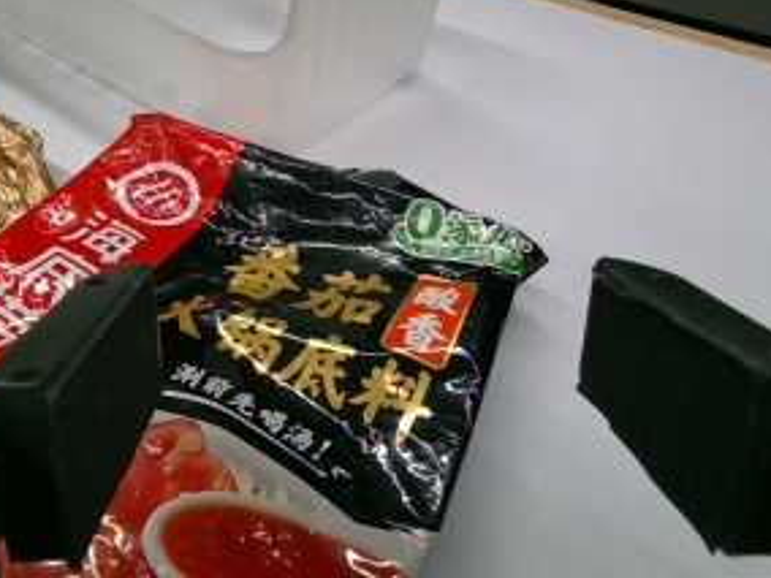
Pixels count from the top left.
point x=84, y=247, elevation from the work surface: 29 mm.
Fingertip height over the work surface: 67 mm.
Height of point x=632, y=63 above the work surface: 0 mm.
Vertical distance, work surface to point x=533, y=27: 0 mm.
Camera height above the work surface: 151 mm.
